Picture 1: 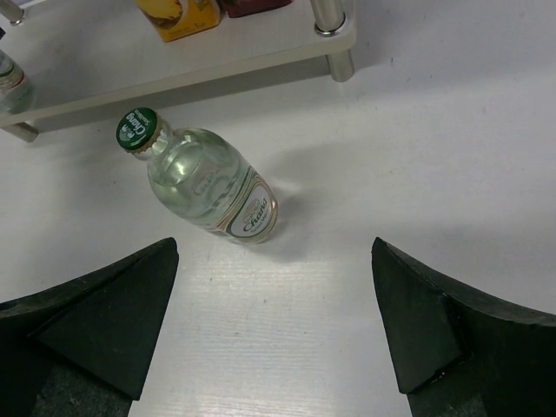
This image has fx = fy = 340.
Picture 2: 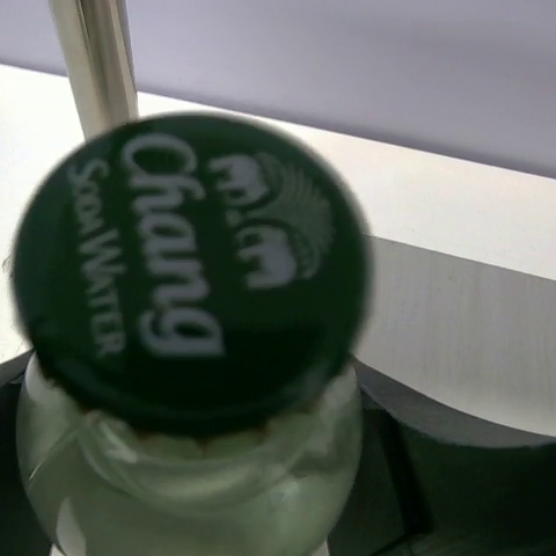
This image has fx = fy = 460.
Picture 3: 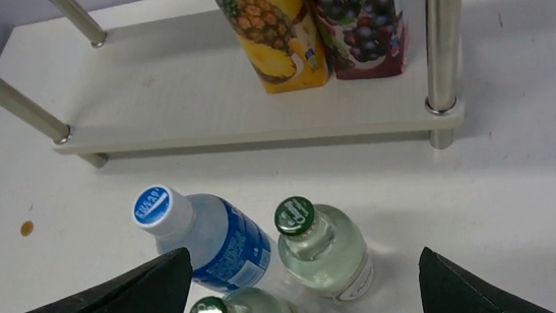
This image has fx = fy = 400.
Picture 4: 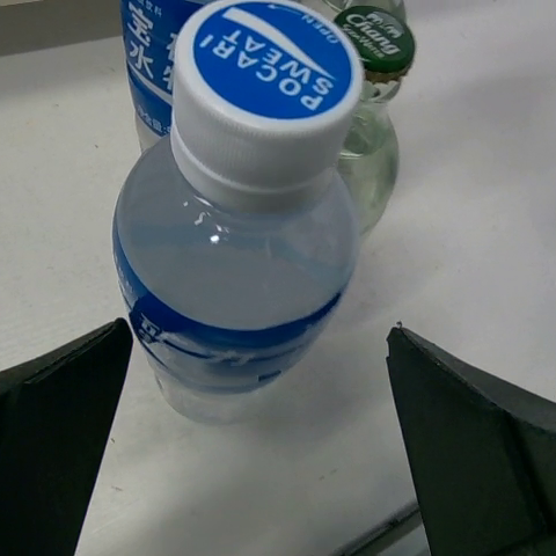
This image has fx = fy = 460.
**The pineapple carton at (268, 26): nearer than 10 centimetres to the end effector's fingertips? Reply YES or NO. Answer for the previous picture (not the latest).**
NO

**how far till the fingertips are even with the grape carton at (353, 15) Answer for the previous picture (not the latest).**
24.9 centimetres

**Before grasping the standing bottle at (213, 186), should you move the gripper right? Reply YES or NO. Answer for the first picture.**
NO

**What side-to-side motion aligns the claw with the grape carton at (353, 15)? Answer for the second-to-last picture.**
3.3 centimetres right

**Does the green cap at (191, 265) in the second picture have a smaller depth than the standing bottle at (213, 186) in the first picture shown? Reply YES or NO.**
YES

